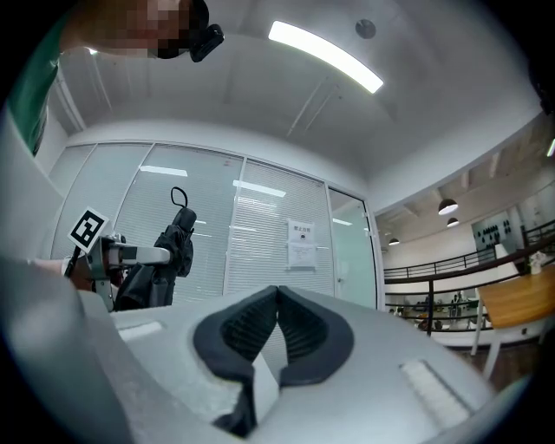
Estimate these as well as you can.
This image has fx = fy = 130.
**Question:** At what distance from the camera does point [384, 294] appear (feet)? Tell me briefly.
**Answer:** The picture puts point [384, 294] at a depth of 4.9 feet.

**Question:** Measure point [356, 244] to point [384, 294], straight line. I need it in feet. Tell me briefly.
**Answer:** Straight-line distance, point [356, 244] to point [384, 294]: 3.1 feet.

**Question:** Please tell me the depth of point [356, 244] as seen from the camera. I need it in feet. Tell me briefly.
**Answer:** Measured from the camera, point [356, 244] is 5.6 feet away.

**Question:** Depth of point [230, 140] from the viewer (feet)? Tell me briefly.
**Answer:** The range from the camera to point [230, 140] is 4.6 feet.

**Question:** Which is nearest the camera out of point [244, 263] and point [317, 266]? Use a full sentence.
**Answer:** Between point [244, 263] and point [317, 266], the one that comes first in depth is point [244, 263].

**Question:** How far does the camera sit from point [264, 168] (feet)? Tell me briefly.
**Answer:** Point [264, 168] appears at a camera distance of 4.7 feet.

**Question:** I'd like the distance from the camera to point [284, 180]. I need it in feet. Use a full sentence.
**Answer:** Seen from the camera, point [284, 180] lies at a depth of 4.9 feet.

